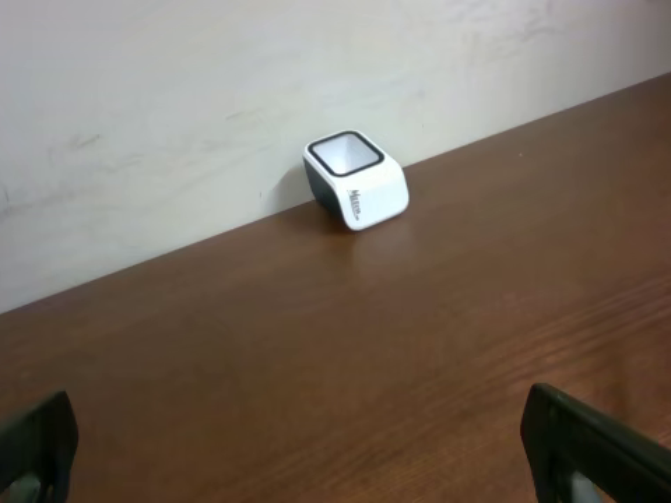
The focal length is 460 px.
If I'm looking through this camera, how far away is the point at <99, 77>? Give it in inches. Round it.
Around 20 inches

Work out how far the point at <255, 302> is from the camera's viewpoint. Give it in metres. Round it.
Around 0.47 metres

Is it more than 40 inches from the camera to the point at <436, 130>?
No

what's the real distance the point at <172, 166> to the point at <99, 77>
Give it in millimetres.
Around 131 millimetres

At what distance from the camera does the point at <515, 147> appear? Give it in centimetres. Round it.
Around 68 centimetres

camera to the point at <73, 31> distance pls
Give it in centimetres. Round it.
Around 48 centimetres

